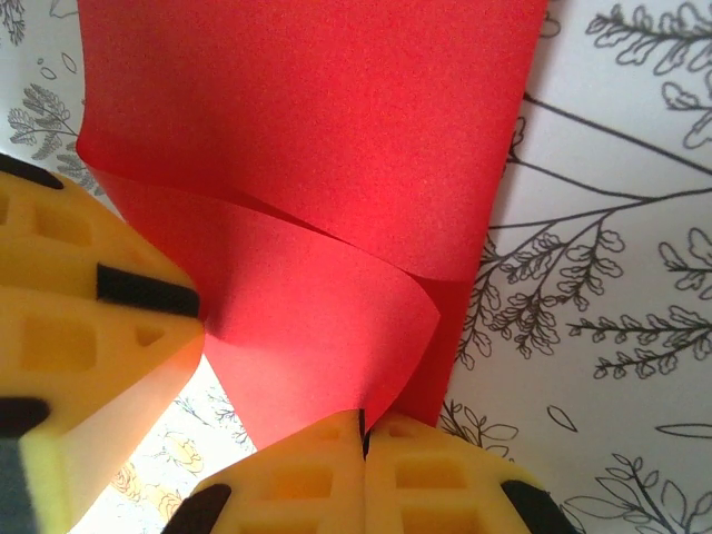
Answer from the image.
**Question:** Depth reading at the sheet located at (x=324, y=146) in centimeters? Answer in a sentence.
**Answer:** The sheet located at (x=324, y=146) sits 8 centimetres from the camera.

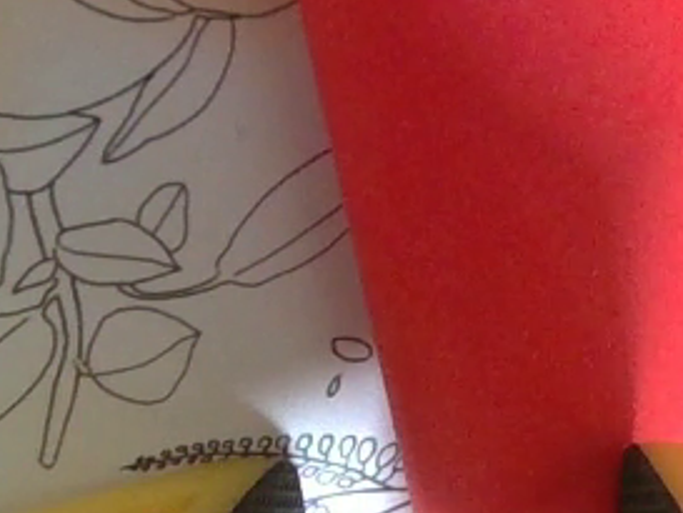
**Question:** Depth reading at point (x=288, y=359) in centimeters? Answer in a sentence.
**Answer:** Point (x=288, y=359) sits 9 centimetres from the camera.

